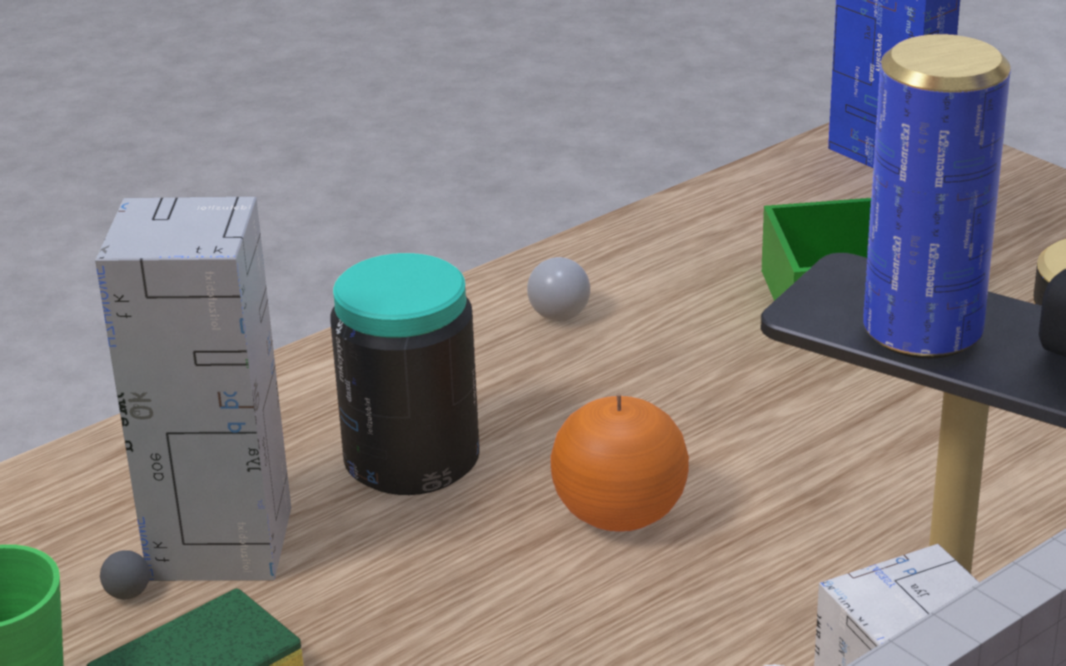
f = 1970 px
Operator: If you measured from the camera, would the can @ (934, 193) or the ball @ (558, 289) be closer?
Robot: The can, I think.
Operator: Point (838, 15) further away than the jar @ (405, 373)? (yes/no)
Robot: Yes.
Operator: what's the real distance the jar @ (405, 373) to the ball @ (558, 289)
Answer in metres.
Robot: Roughly 0.22 metres in a straight line.
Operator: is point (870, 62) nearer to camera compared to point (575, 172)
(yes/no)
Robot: Yes.
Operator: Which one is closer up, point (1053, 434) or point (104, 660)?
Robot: Point (104, 660) sits closer.
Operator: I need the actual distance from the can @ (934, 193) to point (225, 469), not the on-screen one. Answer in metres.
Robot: It's about 0.43 metres.
